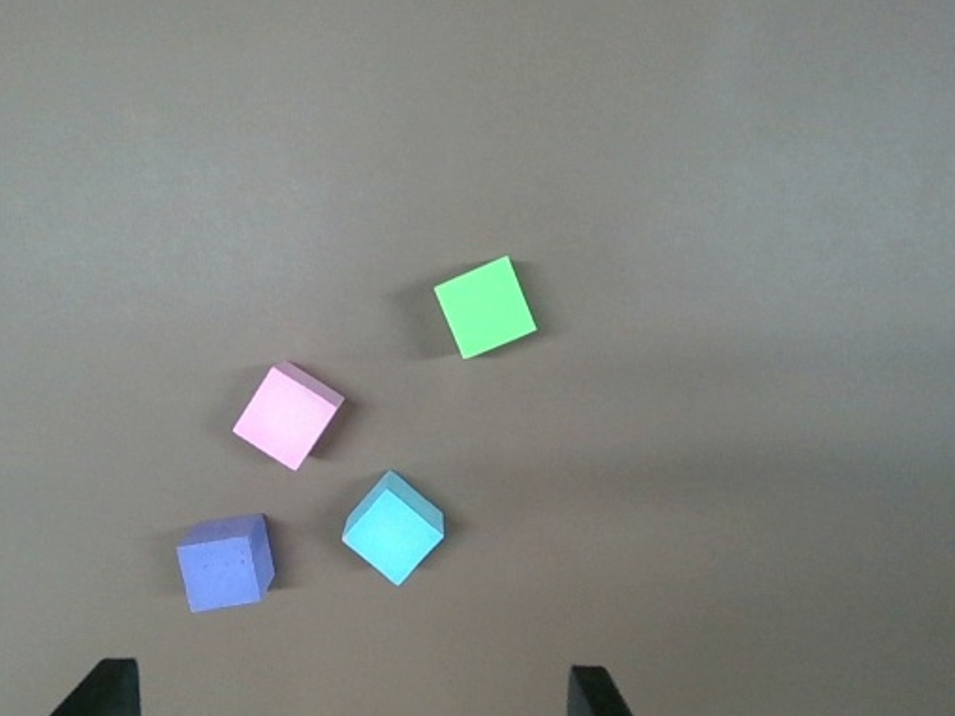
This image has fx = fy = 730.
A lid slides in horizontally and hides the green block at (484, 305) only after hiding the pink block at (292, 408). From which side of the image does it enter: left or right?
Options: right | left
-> left
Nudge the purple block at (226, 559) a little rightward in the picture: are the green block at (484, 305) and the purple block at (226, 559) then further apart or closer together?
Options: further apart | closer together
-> closer together
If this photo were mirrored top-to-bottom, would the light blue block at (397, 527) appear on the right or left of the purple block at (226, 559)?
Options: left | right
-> right
